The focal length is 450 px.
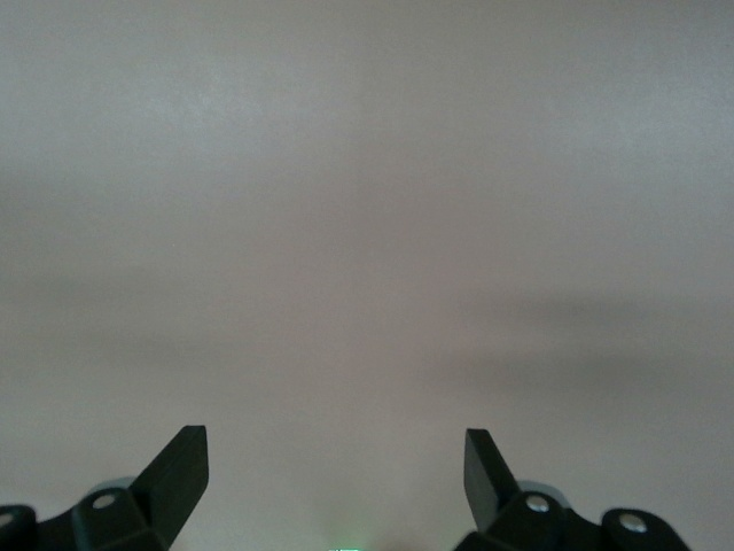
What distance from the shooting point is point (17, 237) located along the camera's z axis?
1.828ft

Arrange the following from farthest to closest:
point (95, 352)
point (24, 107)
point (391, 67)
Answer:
1. point (95, 352)
2. point (24, 107)
3. point (391, 67)

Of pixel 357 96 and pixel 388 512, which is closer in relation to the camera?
pixel 357 96

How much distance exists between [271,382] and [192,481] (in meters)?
0.45

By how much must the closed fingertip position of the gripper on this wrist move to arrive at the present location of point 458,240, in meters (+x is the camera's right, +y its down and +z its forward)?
(0.115, -0.103, 0.361)

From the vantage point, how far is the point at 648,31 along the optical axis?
46.7 cm

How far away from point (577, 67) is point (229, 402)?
58.0 centimetres

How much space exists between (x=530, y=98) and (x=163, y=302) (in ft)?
1.65

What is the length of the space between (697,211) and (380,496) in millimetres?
529

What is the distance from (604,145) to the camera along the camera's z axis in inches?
19.41

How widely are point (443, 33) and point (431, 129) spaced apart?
100 mm

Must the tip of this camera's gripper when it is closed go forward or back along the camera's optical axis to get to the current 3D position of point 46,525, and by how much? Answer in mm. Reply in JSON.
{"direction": "back", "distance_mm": 59}

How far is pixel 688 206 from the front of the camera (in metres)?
0.50

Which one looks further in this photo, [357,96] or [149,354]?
[149,354]

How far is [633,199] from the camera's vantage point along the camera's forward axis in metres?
0.50

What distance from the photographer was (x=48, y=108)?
52.2cm

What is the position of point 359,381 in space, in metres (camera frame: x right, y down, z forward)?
(-0.013, 0.134, 0.569)

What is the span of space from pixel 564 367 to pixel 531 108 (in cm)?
31.2

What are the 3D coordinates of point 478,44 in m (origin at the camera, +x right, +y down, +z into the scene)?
(0.118, -0.254, 0.480)

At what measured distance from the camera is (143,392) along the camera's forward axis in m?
0.59

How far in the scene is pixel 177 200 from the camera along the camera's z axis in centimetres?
53.5

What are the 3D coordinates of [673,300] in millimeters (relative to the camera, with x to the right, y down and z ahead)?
(361, 27, 523)

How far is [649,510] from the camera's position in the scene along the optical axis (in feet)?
1.90

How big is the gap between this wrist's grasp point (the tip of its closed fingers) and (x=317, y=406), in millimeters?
435

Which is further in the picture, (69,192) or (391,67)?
(69,192)

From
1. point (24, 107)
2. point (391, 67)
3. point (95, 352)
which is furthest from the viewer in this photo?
point (95, 352)

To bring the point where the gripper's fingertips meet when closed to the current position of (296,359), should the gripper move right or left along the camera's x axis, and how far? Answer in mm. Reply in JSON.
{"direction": "left", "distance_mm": 83}
